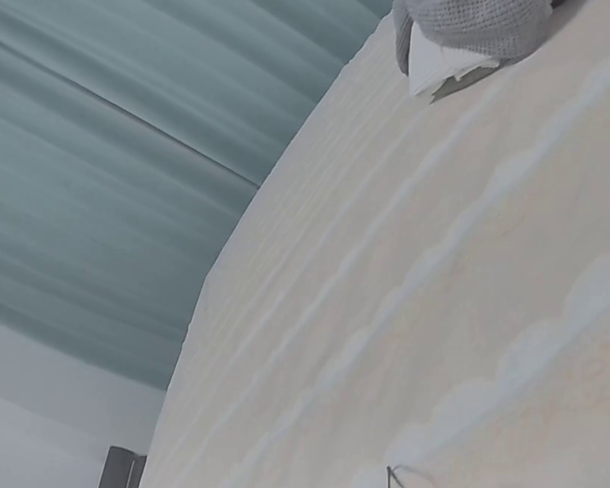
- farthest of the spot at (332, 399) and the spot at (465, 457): The spot at (332, 399).
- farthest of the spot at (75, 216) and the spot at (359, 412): The spot at (75, 216).
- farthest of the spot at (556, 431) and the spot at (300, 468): The spot at (300, 468).
